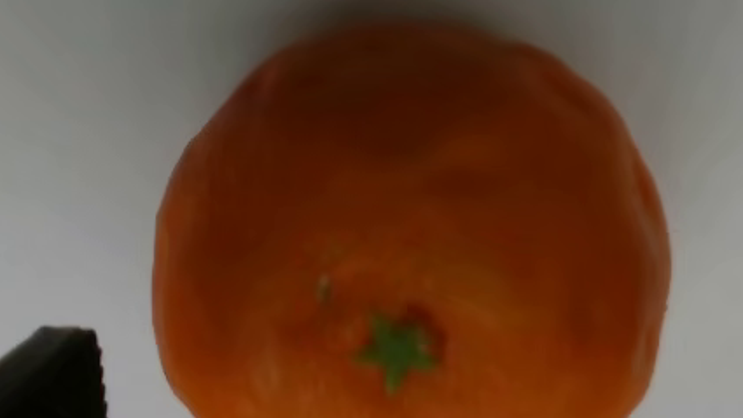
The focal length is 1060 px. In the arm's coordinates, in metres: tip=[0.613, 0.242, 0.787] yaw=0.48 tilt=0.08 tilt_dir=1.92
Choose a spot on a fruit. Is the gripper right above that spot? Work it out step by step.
Fruit: pixel (413, 263)
Spot straight below the gripper: (441, 334)
Offset right in the picture ≈ -0.003 m
Offset up in the picture ≈ 0.009 m
Picture right, in the arm's axes = (cos(yaw), sin(yaw)) = (cos(0.48), sin(0.48)) = (0.887, 0.462)
Picture up, in the arm's axes = (-sin(yaw), cos(yaw)) = (-0.462, 0.887)
Move = offset right * picture right + offset up * picture up = -0.003 * (0.887, 0.462) + 0.009 * (-0.462, 0.887) = (-0.007, 0.007) m
New position = tip + move = (0.613, 0.242) + (-0.007, 0.007) = (0.606, 0.249) m
Distance to move = sqrt((-0.007)^2 + 0.007^2) = 0.010 m
Lined up (within 0.02 m)? 0.010 < 0.02, so yes
